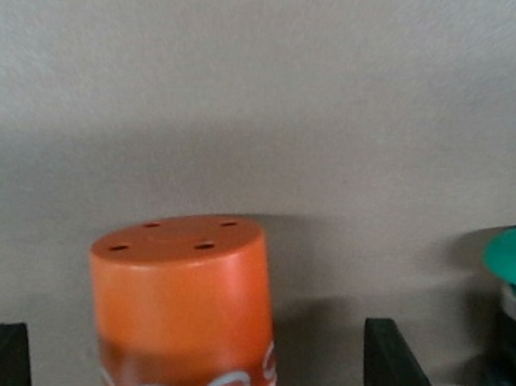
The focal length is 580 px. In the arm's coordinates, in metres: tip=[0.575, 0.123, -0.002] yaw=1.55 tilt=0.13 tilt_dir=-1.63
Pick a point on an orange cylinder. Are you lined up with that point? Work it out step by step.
Orange cylinder: pixel (182, 319)
Where the gripper would land: (199, 335)
Offset right in the picture ≈ 0.004 m
Offset up in the picture ≈ 0.021 m
Picture right, in the arm's axes = (cos(yaw), sin(yaw)) = (cos(1.55), sin(1.55)) = (0.021, 1.000)
Picture up, in the arm's axes = (-sin(yaw), cos(yaw)) = (-1.000, 0.021)
Move = offset right · picture right + offset up · picture up = 0.004 · (0.021, 1.000) + 0.021 · (-1.000, 0.021) = (-0.021, 0.004) m
New position = tip + move = (0.575, 0.123) + (-0.021, 0.004) = (0.554, 0.127) m
Distance to move = √((-0.021)² + 0.004²) = 0.021 m
Lined up (within 0.02 m)? 0.021 ≥ 0.02, so no
